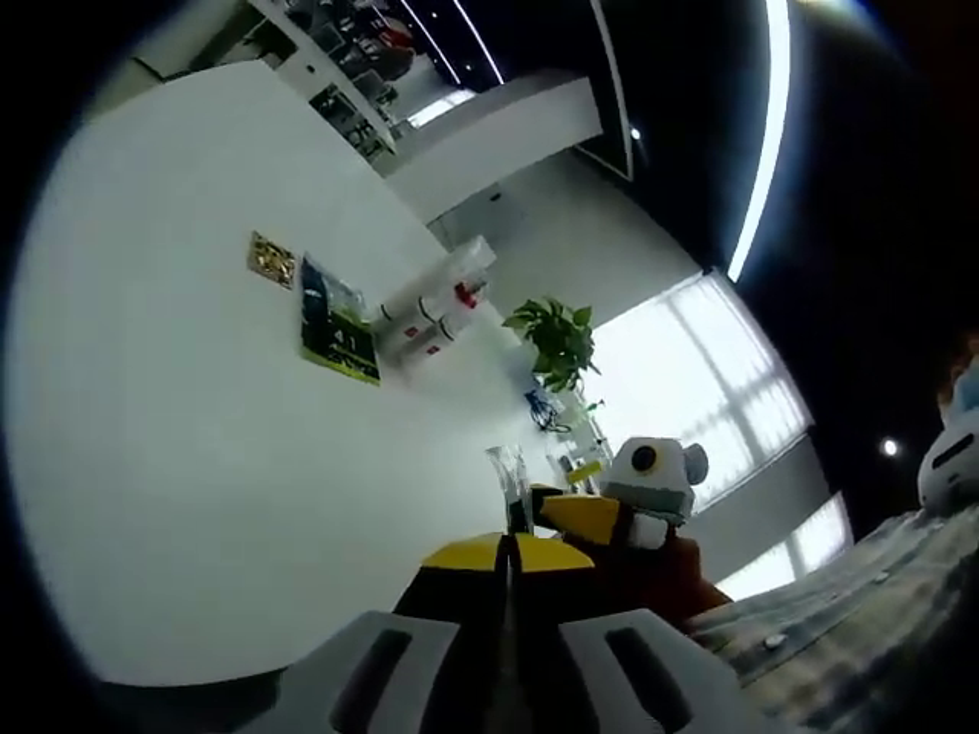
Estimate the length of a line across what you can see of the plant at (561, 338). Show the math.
Actual span ≈ 31.4 cm
Edges: (538, 301), (580, 368)
Span in the image = √((580 - 538)² + (368 - 301)²) = 79 px
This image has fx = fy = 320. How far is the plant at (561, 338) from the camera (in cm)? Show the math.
Distance from the camera = focal length × actual span / span in the image = 320 × 31.4 / 79 = 127.2 cm
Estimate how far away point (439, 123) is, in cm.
214.6
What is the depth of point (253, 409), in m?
0.175
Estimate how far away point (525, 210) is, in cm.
311.5
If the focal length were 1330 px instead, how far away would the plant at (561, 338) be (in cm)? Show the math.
Distance from the camera = focal length × actual span / span in the image = 1330 × 31.4 / 79 = 528.6 cm
